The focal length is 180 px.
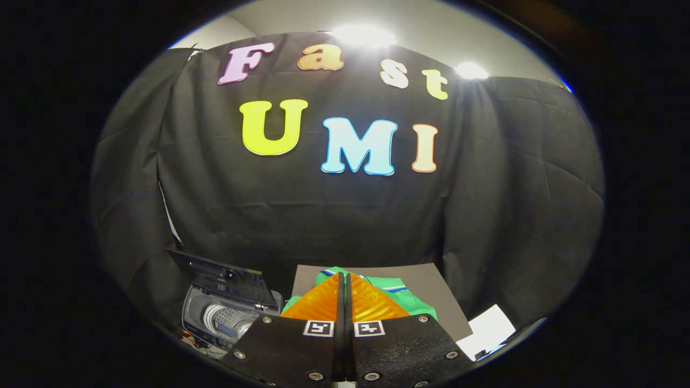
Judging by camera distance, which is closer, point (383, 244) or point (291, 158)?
point (291, 158)

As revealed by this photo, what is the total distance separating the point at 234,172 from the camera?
72.7 centimetres

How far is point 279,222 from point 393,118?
848 mm

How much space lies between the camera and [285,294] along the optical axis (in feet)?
3.342

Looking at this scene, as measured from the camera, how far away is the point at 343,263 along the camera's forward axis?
1022mm

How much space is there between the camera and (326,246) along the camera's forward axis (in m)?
0.965

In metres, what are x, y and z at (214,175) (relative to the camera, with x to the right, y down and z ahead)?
(-0.663, -0.146, 0.682)

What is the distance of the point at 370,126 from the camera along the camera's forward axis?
0.779 meters

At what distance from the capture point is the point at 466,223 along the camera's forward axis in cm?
83.7

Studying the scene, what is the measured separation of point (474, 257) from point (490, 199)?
38.7cm

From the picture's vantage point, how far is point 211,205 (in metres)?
0.712

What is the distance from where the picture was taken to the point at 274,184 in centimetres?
81.1

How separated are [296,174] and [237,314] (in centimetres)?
74.8

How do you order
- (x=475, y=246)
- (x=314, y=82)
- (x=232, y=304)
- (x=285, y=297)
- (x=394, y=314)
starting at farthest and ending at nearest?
(x=285, y=297) > (x=475, y=246) > (x=314, y=82) > (x=232, y=304) > (x=394, y=314)

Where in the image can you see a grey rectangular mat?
(431, 280)

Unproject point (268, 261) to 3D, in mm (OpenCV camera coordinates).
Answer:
(-479, 413, 917)

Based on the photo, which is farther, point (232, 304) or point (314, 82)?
point (314, 82)

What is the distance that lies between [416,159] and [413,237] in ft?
1.818
